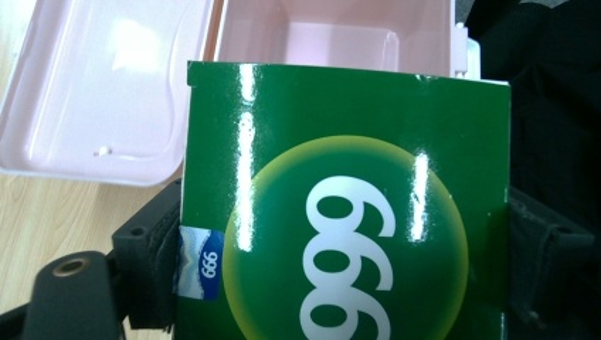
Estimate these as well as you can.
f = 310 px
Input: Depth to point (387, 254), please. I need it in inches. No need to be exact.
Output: about 3 inches
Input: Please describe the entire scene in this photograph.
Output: A glossy green box printed with a pale circle and large white digits is positioned between dark gripper jaws. Behind it is an open pale pink plastic container with its lid lying to the left. A light wood-grain surface is visible on the left, and dark material appears on the right.
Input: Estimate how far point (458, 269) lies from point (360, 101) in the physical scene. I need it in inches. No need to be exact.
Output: about 2 inches
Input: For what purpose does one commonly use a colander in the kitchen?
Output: A colander is commonly used to drain water from foods such as pasta or washed vegetables.
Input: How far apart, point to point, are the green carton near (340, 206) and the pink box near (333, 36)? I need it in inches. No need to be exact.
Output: about 12 inches
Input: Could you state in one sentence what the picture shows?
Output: The picture shows a green box with white numerals between the black jaws of a gripper, in front of an open pale pink container.
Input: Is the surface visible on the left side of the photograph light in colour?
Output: Yes, the surface on the left is light in colour.
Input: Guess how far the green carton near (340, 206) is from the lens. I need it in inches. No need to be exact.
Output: about 3 inches
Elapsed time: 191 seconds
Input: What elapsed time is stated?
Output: The stated elapsed time is 191 seconds.
